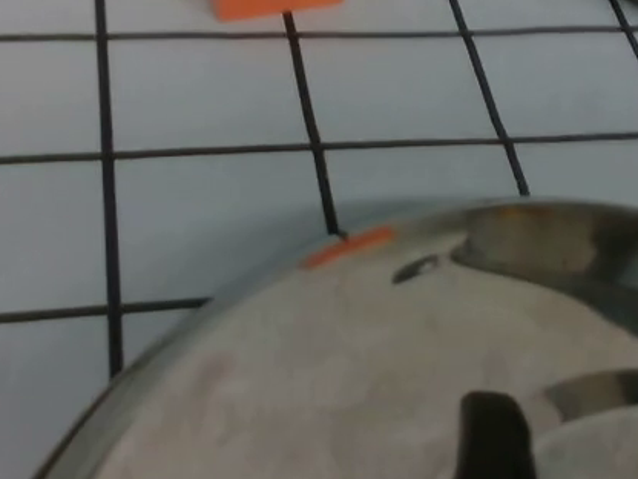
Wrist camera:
**Could you figure out which of the spot at pixel <470, 177> and the spot at pixel <572, 42> is farther away?**
the spot at pixel <572, 42>

**Could you estimate how far the spot at pixel <39, 292> is from the camera?**
18.3cm

**Estimate how far from the lens the spot at pixel <313, 16> is.**
24.9cm

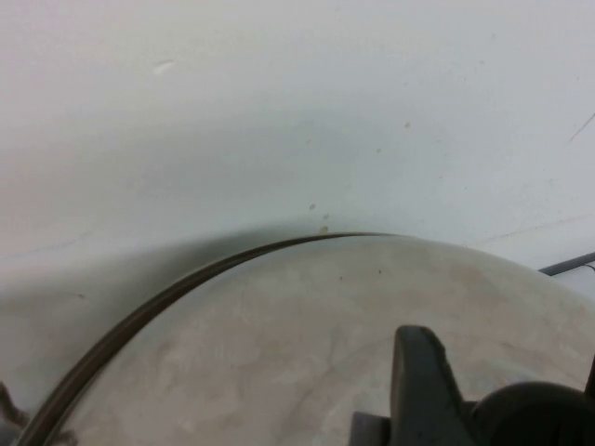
**Could you estimate how far the spot at pixel <405, 369> is from the camera?**
9.3cm

**Estimate how far from the lens the spot at pixel <394, 429> is.**
7.8cm

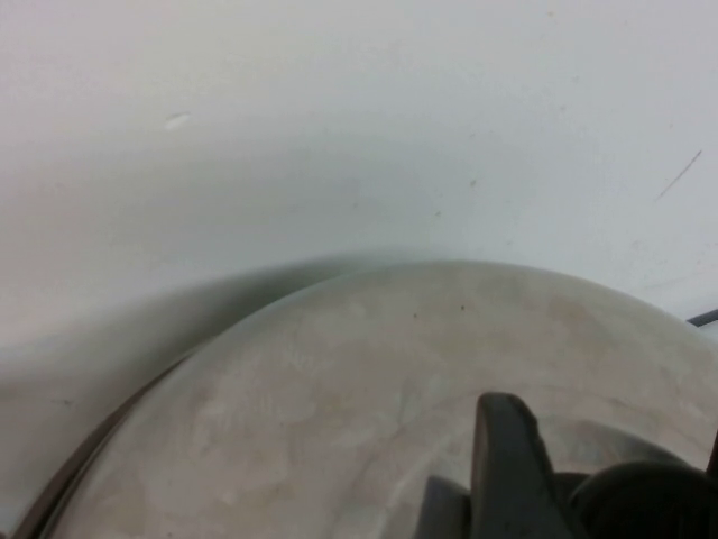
**Could you estimate how far the spot at pixel <502, 462> is from the camera?**
8.9cm

**Estimate how far from the lens the spot at pixel <521, 441> is.**
9.4cm

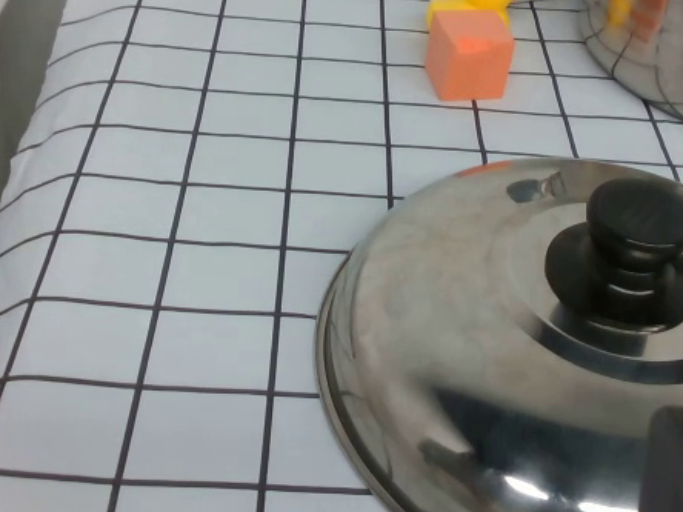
**Could you estimate how far the knob at <634, 243> is from the camera?**
30.0cm

**Estimate how far from the lens the spot at pixel <179, 37> is.**
52.9cm

